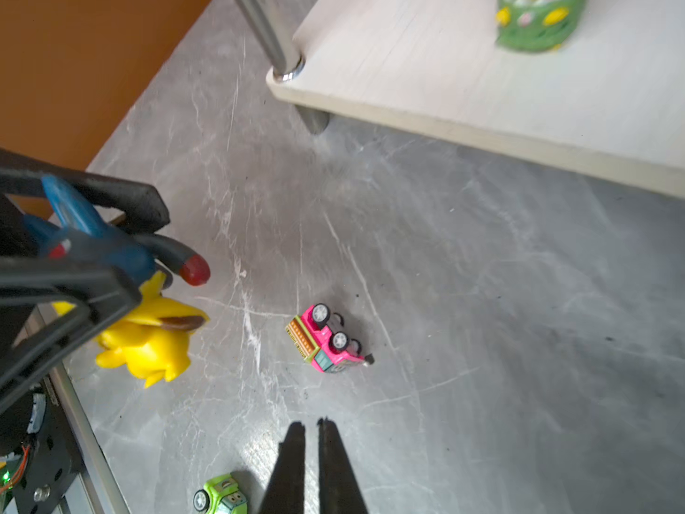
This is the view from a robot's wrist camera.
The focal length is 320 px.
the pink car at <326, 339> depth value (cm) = 20.7
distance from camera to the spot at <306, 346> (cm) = 21.3
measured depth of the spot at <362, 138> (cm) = 29.7
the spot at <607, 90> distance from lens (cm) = 17.0
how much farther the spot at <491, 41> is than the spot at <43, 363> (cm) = 11.6
